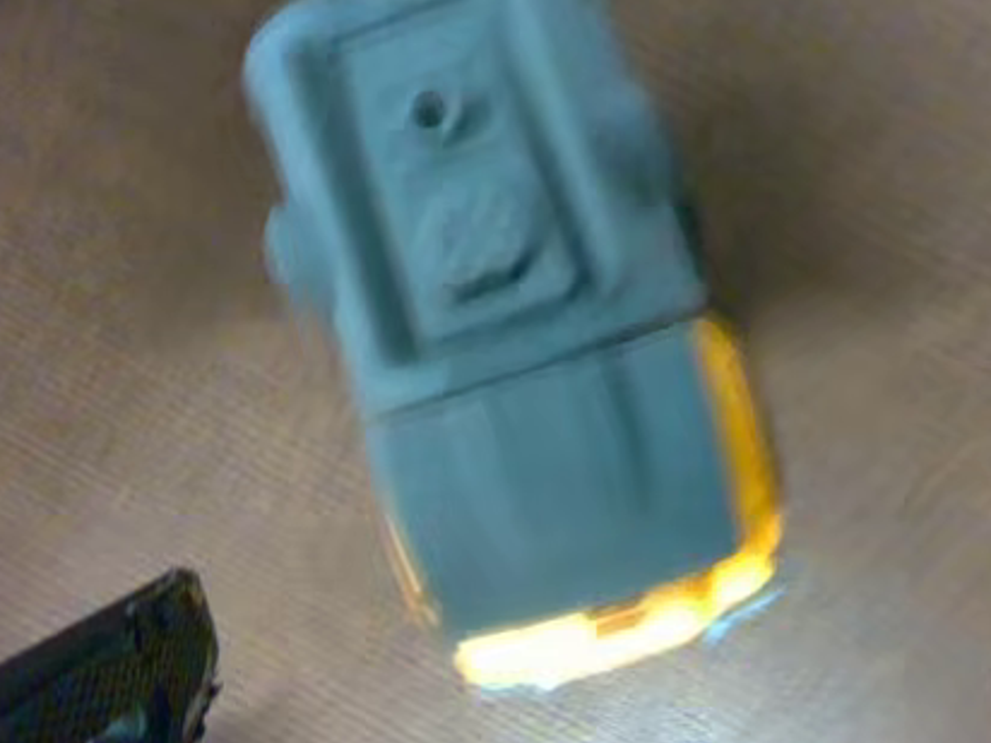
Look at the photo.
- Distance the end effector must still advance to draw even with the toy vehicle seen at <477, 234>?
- 0.017 m.
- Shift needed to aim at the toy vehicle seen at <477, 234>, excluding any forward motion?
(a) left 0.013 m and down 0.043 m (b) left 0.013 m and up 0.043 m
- b
